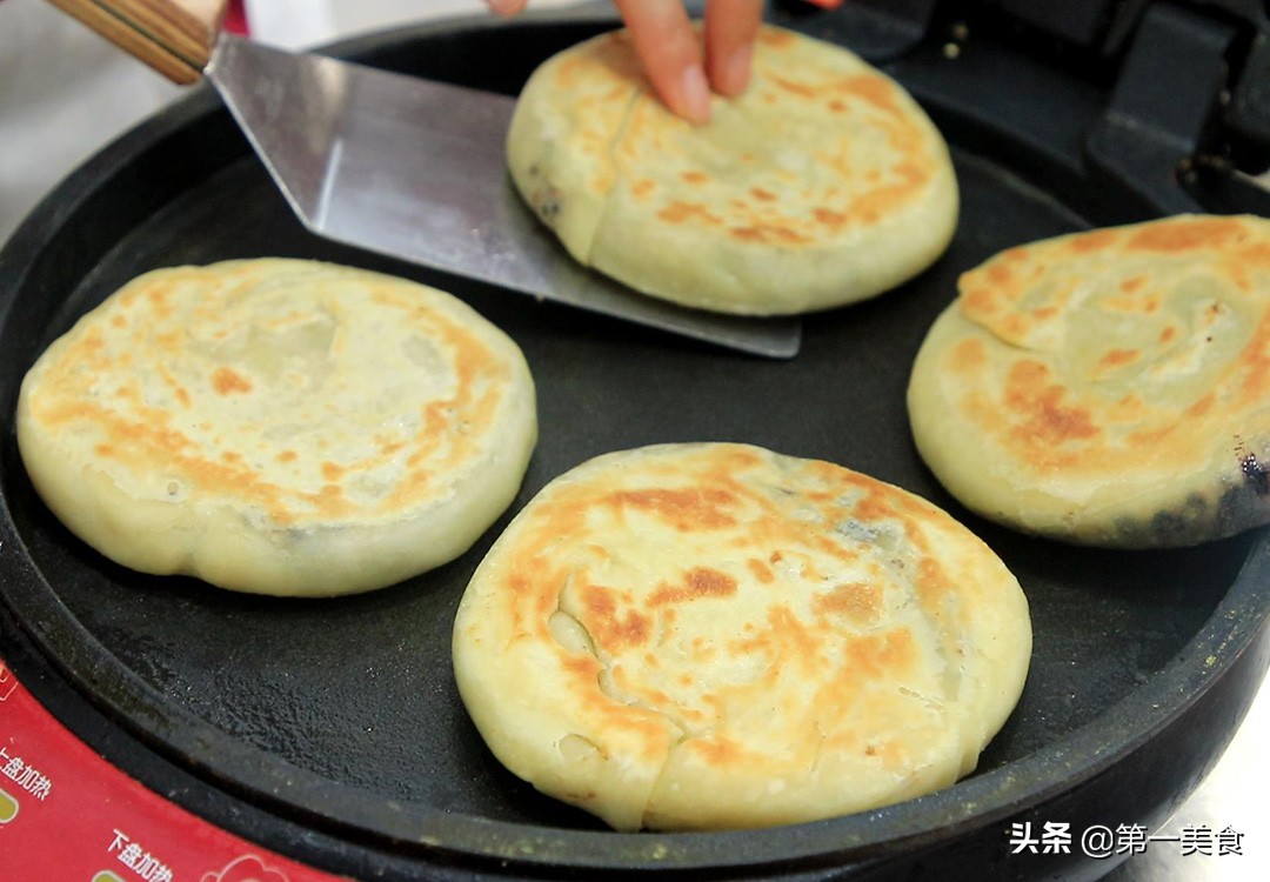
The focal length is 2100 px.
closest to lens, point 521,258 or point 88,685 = point 88,685
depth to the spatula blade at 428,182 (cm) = 44.2
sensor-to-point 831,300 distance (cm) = 42.2
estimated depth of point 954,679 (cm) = 34.3
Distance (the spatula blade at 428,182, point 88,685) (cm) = 14.9
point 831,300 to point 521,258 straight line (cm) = 6.4
